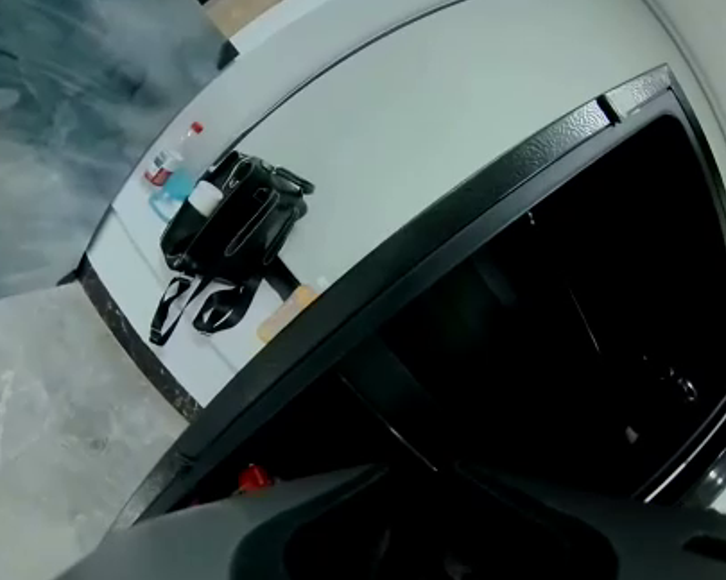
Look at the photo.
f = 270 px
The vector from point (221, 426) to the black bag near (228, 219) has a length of 53.0 cm.
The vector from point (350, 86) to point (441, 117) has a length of 29.8 cm.
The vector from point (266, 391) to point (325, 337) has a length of 5.3 cm.
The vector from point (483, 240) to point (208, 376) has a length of 77.6 cm.
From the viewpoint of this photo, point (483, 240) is 14.0 cm away.
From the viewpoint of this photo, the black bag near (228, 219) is 59.2 cm away.
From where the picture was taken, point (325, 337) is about 15.3 cm away.
